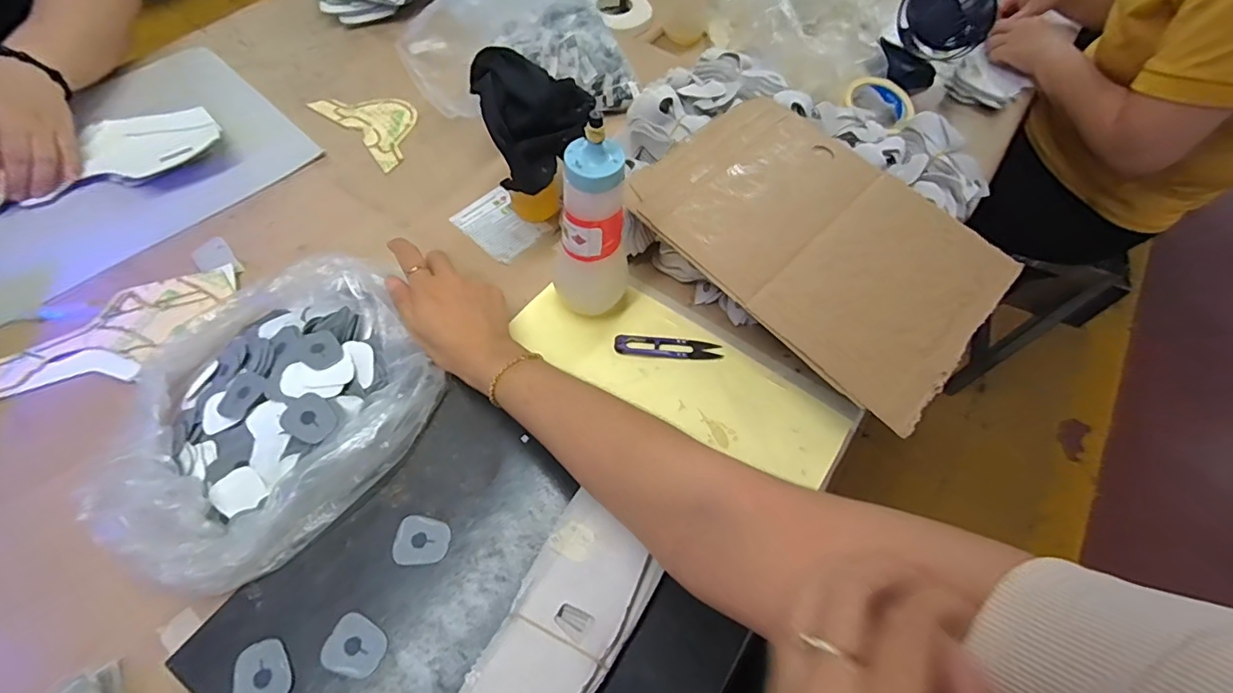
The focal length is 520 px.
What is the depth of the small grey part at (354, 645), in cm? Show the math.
Edge pixels: (369, 619), (333, 672)
Real size: about 4.4 cm
Size in pixels = sqrt((369 - 333)^2 + (672 - 619)^2) = 64 px
Depth = focal length * real size / size in pixels = 520 * 4.4 / 64 = 35.8 cm
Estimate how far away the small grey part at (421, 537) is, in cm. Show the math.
Edge pixels: (393, 542), (450, 541)
Real size: about 4.2 cm
Size in pixels = sqrt((450 - 393)^2 + (542 - 541)^2) = 57 px
Depth = focal length * real size / size in pixels = 520 * 4.2 / 57 = 38.3 cm
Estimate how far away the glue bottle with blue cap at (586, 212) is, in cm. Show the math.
Edge pixels: (594, 109), (594, 316)
Real size: about 18.0 cm
Size in pixels = 316 - 109 = 207 px
Depth = focal length * real size / size in pixels = 520 * 18.0 / 207 = 45.2 cm
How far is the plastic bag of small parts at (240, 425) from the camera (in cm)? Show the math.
Edge pixels: (93, 538), (383, 277)
Real size: about 30.7 cm
Size in pixels = sqrt((383 - 93)^2 + (538 - 277)^2) = 390 px
Depth = focal length * real size / size in pixels = 520 * 30.7 / 390 = 40.9 cm
